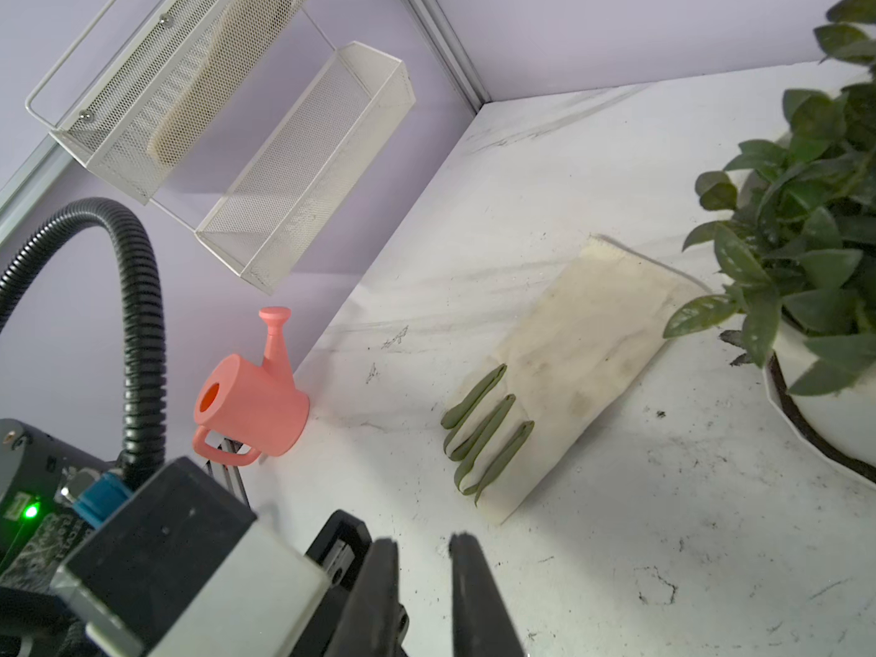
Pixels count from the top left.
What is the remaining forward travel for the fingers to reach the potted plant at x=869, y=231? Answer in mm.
82
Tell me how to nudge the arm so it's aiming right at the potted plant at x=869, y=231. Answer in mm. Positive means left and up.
[-161, 47]
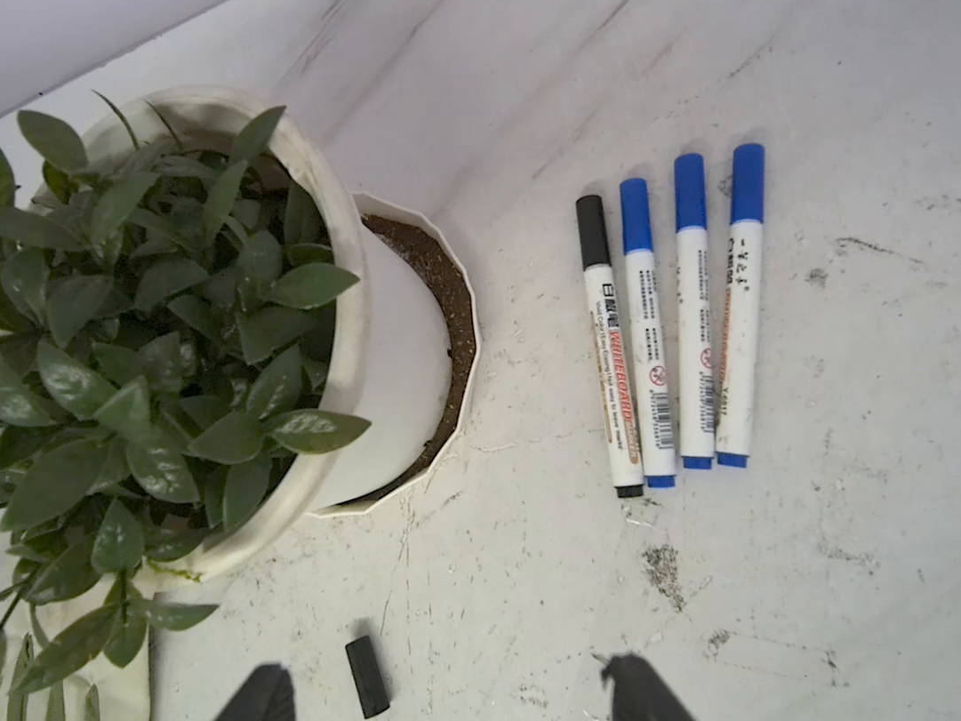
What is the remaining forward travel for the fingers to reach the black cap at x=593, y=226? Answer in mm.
224
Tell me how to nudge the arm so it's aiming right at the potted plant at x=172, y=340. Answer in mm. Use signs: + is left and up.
[71, 17]
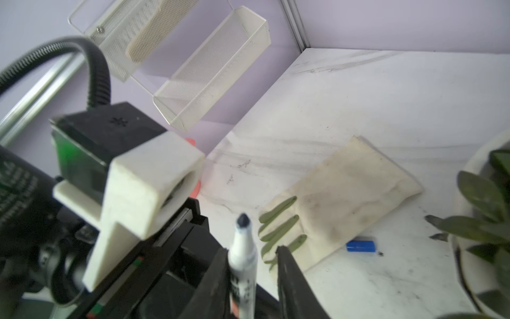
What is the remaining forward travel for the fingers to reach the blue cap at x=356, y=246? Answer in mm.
102
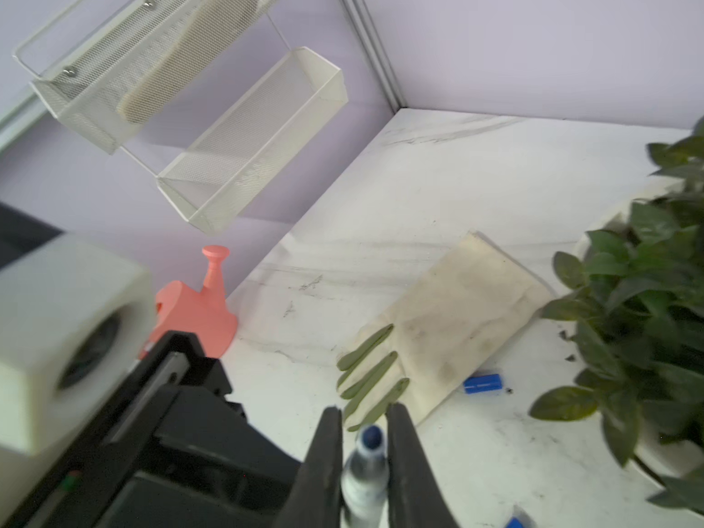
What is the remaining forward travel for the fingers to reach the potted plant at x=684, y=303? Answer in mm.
36
